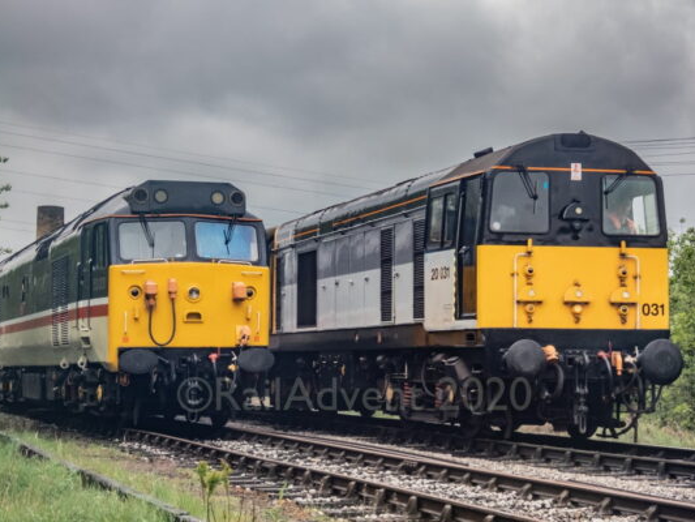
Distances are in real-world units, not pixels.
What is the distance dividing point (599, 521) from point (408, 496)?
6.02 ft

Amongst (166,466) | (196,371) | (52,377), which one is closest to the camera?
(166,466)

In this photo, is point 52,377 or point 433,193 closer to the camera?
point 433,193

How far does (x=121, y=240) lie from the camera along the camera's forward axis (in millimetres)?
18104

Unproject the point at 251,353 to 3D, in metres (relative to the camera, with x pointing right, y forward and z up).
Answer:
(-1.48, 18.24, -1.41)

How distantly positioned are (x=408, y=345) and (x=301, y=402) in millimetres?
7190

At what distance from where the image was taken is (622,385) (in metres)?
16.1

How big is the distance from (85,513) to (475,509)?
3235 millimetres

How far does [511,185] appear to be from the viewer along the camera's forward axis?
16.2 metres

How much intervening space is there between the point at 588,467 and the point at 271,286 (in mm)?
11816

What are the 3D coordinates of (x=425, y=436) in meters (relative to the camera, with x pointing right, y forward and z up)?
(1.21, 18.36, -2.72)

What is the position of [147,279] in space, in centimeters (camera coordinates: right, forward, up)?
(-302, 1797, -29)

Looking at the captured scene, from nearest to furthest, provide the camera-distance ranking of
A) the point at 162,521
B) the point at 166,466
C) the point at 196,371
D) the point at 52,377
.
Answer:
the point at 162,521
the point at 166,466
the point at 196,371
the point at 52,377

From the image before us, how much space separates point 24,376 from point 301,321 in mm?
6187

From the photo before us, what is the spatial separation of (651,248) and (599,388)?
2083 millimetres

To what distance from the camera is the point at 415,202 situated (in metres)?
18.6

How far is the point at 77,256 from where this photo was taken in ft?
64.7

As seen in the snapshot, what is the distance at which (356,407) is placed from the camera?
22.9 metres

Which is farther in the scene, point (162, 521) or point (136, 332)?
point (136, 332)

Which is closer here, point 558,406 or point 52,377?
point 558,406

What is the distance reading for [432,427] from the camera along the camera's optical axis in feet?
66.3

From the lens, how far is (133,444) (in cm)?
1832

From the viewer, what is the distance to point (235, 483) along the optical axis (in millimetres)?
13391
